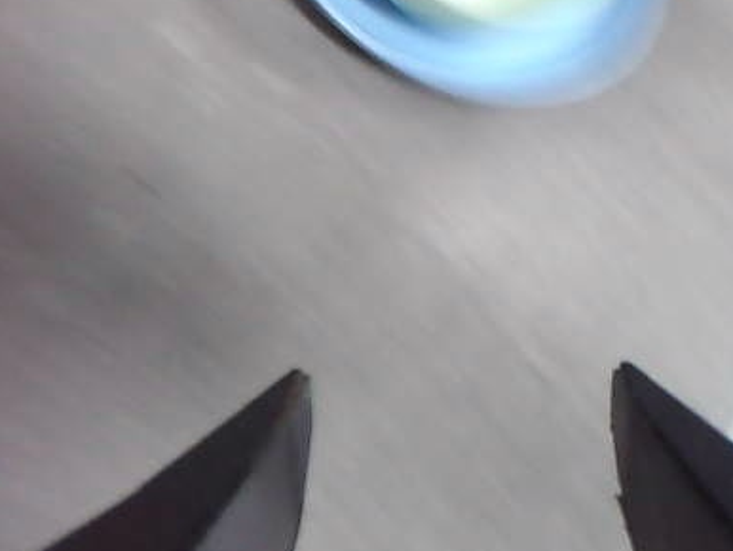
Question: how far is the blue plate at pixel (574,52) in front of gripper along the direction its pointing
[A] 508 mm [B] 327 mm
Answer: B

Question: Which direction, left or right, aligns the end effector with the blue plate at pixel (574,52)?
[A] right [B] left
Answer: A

